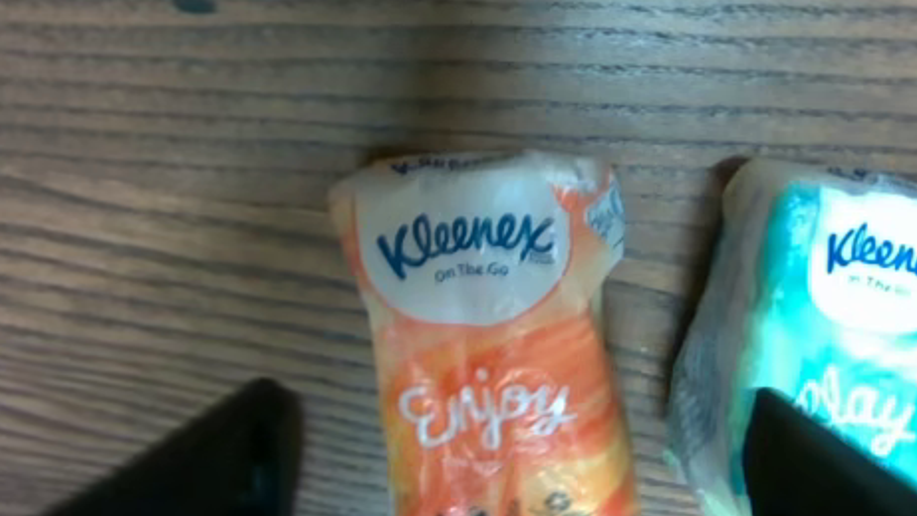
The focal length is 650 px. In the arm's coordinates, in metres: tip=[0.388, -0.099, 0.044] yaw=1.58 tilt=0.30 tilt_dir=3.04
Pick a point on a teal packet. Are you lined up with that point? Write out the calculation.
Teal packet: at (864, 260)
Where the gripper would land: (508, 368)
Gap right in the picture ~ 0.063 m
Gap up in the picture ~ 0.018 m
Picture right, in the arm's axes = (cos(yaw), sin(yaw)) = (cos(1.58), sin(1.58)) = (-0.009, 1.000)
Picture up, in the arm's axes = (-sin(yaw), cos(yaw)) = (-1.000, -0.009)
Move = gap right * picture right + gap up * picture up = 0.063 * (-0.009, 1.000) + 0.018 * (-1.000, -0.009) = (-0.019, 0.063) m
Target = tip + move = (0.388, -0.099) + (-0.019, 0.063) = (0.369, -0.036) m
Length of the move = sqrt((-0.019)**2 + 0.063**2) = 0.066 m
Lined up (within 0.02 m)? 0.066 >= 0.02, so no
